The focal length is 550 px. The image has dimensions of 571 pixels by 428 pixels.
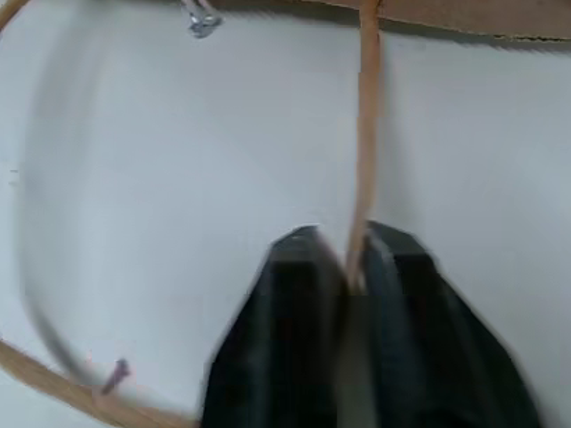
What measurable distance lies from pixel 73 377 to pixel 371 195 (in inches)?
2.44

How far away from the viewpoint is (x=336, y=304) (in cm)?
8.8

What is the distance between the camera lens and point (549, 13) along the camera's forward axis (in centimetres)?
11.2

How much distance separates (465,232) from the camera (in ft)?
0.342

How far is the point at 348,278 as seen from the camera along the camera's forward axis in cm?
9.4

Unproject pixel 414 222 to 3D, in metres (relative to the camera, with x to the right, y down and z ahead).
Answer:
(0.024, 0.002, 0.105)

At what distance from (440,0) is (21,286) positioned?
0.339 feet

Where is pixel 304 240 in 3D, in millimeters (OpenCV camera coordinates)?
(3, 4, 87)

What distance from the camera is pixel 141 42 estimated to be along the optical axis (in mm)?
125

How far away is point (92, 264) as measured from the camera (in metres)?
0.105

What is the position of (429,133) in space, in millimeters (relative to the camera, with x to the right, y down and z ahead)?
(29, -16, 110)

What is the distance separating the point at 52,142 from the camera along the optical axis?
11.7cm

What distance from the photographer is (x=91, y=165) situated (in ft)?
0.376

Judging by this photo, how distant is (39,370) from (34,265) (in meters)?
0.021

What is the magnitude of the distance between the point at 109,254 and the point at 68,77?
0.045 m

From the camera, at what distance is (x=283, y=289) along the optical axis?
0.075 meters
